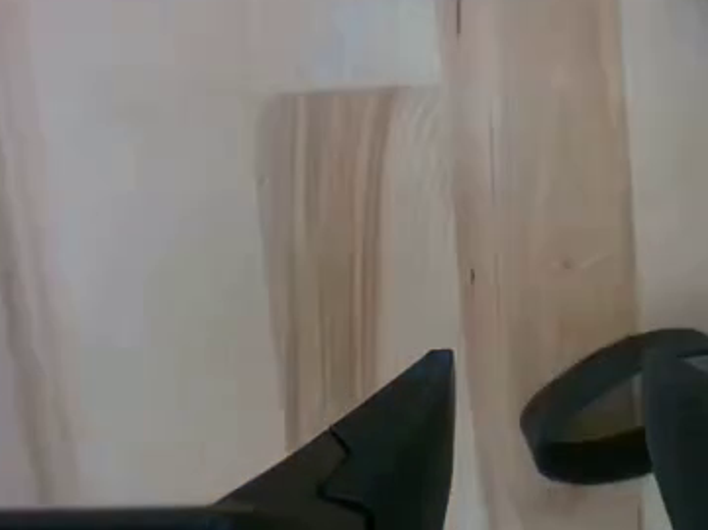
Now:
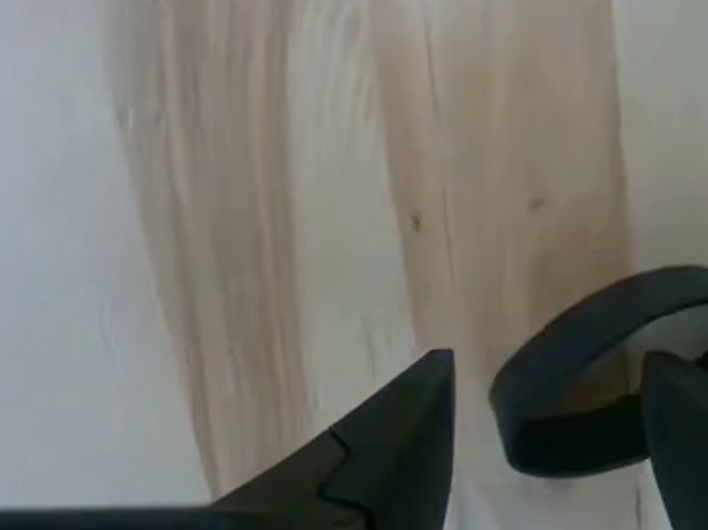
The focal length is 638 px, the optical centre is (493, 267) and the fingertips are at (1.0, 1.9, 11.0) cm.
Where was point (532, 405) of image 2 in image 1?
[555, 428]
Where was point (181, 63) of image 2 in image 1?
[308, 151]
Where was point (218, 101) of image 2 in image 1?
[332, 178]
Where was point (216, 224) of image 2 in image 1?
[321, 269]
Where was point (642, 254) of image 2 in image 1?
[647, 317]
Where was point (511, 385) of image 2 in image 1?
[539, 411]
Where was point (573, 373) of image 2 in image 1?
[590, 402]
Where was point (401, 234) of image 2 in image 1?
[460, 285]
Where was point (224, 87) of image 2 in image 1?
[337, 168]
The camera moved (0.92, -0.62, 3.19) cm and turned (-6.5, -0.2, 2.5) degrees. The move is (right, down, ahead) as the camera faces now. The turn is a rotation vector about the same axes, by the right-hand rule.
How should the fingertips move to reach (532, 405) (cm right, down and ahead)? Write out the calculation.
In image 1: (555, 428)
Lens distortion: small
Corrected for the turn = (555, 428) rotated by (6.5, 0.2, -2.5) degrees = (561, 350)
Disparity in y = 350 − 405 = -55 px
Pixels from centre = 350 − 267 = 83 px
Depth = (focal length × move down − pixels from centre × move ahead) ÷ disparity = (638 × (-0.62) − 83 × 3.19) ÷ (-55) = (-395.56 − 264.77) ÷ (-55) = -660.33 ÷ (-55) = 12.0 cm
Right of the camera = (x − centre x) × depth ÷ focal length = (532 − 493) × 12.0 ÷ 638 = 0.7 cm
Down from the camera = (y − centre y) × depth ÷ focal length = (405 − 267) × 12.0 ÷ 638 = 2.6 cm
From the fingertips = (right, down, depth) − fingertips = (0.7, 2.6, 12.0) − (1.0, 1.9, 11.0) = (-0.3, 0.7, 1.0) cm
Would the fingertips close on that exact spot? maybe
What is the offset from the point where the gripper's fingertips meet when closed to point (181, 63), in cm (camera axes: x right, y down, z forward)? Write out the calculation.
In image 1: (308, 151)
Lens distortion: small
Corrected for the turn = (308, 151) rotated by (6.5, 0.2, -2.5) degrees = (299, 83)
Disparity in x = 299 − 181 = 118 px
Pixels from centre = 299 − 493 = -194 px
Depth = (focal length × move right − pixels from centre × move ahead) ÷ disparity = (638 × 0.92 − (-194) × 3.19) ÷ 118 = (586.96 − (-618.86)) ÷ 118 = 1205.82 ÷ 118 = 10.2 cm
Right of the camera = (x − centre x) × depth ÷ focal length = (181 − 493) × 10.2 ÷ 638 = -5.0 cm
Down from the camera = (y − centre y) × depth ÷ focal length = (63 − 267) × 10.2 ÷ 638 = -3.3 cm
From the fingertips = (right, down, depth) − fingertips = (-5.0, -3.3, 10.2) − (1.0, 1.9, 11.0) = (-6.0, -5.2, -0.8) cm
Would the fingertips close on that exact spot? no
